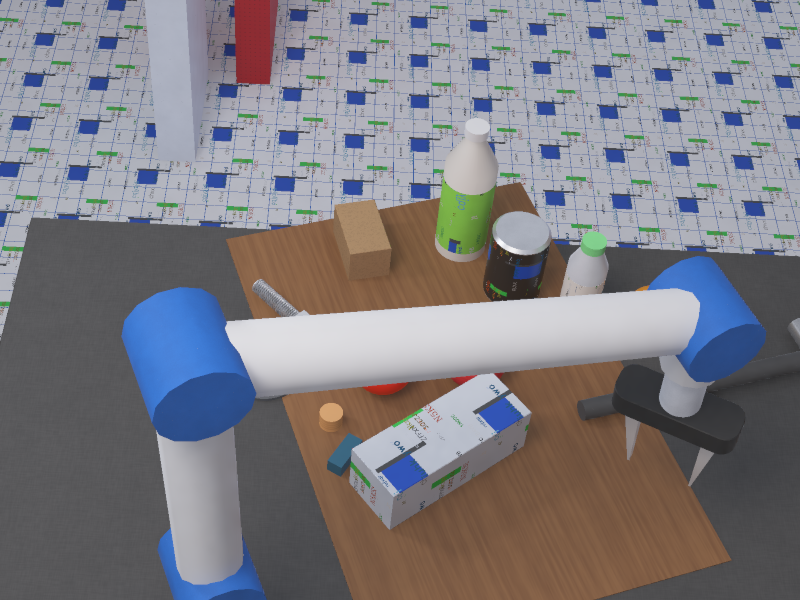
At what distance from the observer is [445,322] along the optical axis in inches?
44.09

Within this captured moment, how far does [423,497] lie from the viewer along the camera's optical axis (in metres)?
1.52

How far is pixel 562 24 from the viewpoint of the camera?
360.3 cm

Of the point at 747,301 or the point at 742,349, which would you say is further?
the point at 747,301

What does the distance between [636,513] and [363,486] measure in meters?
0.31

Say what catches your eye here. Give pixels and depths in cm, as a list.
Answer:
- can (516, 257): 167.4 cm
- bottle (467, 195): 170.6 cm

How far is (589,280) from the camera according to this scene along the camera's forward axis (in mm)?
1664

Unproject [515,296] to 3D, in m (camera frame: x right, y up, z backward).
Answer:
(0.146, 0.004, -1.727)

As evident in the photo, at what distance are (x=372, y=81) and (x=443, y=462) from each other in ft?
6.66

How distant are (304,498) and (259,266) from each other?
356 mm

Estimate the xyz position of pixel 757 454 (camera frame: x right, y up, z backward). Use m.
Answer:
(0.425, -0.184, -1.630)

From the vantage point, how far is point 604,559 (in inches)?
59.79

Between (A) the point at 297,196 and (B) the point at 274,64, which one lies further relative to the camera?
(B) the point at 274,64

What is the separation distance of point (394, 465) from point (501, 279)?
326 millimetres

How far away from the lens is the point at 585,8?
3.66 metres

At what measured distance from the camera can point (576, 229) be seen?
3.11m

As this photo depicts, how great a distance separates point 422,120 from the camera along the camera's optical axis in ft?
10.88
